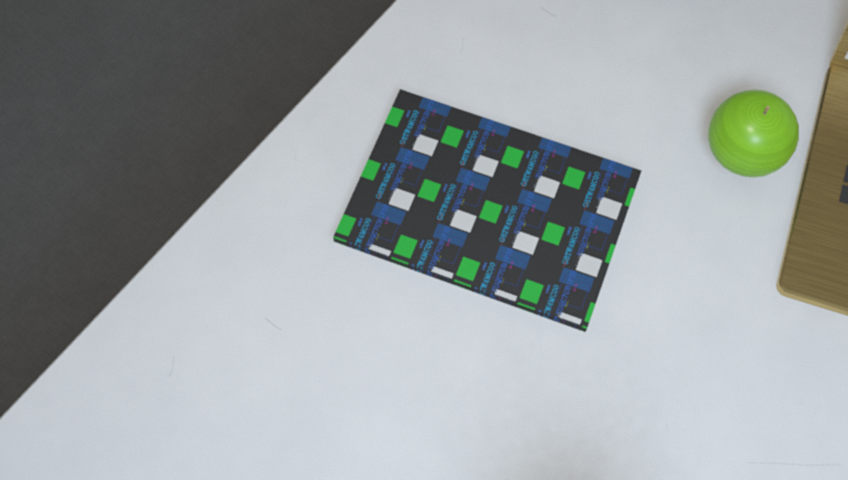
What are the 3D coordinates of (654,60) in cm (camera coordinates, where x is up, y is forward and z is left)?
(15.6, 99.3, -20.0)

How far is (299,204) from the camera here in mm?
938

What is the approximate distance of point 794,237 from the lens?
91.6 cm

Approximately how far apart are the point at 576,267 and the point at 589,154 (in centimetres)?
10.2

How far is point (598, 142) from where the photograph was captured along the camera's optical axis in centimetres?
96.2

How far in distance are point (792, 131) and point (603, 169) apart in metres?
0.150

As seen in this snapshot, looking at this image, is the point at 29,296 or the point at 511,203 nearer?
the point at 511,203

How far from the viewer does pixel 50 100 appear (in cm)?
169.2

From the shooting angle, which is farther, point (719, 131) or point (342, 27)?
point (342, 27)

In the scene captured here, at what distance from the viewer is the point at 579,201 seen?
92.9 centimetres

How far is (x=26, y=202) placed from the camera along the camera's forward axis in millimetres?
1627

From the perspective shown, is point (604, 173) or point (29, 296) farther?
point (29, 296)

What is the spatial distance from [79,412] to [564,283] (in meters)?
0.386

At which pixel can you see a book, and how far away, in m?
(490, 209), 0.926 m

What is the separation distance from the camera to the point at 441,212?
3.035 feet

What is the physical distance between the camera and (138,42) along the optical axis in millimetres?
1732

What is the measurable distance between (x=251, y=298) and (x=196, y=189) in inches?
30.05

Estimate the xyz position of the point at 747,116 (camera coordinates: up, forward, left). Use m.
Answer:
(0.097, 0.899, -0.254)
